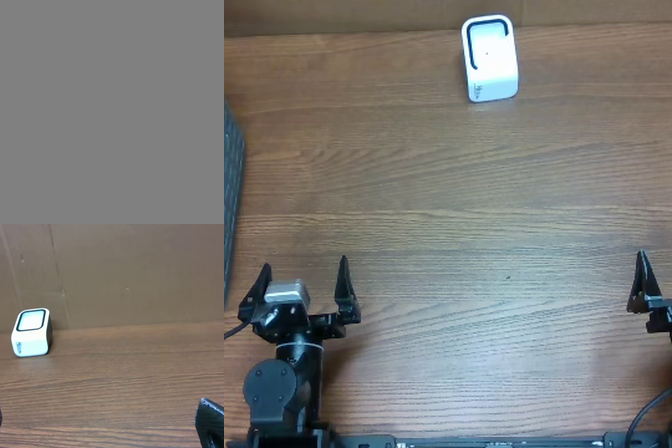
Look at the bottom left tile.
[INFO] the scanner at (31, 332) left-right relation to gripper: left
